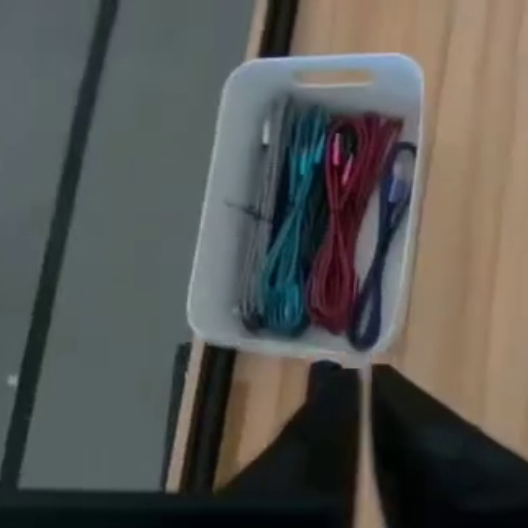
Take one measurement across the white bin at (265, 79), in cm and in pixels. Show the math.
Physical size ≈ 20.2 cm
Edges: (289, 355), (331, 56)
Size in pixels = √((331 − 289)² + (355 − 56)²) = 302 px
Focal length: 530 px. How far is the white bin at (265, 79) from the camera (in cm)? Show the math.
Distance = focal length × physical size / size in pixels = 530 × 20.2 / 302 = 35.5 cm
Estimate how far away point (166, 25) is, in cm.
159.7
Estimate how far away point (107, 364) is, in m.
1.462
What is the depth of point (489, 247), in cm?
37.7
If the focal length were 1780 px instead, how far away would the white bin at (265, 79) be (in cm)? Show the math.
Distance = focal length × physical size / size in pixels = 1780 × 20.2 / 302 = 119.1 cm
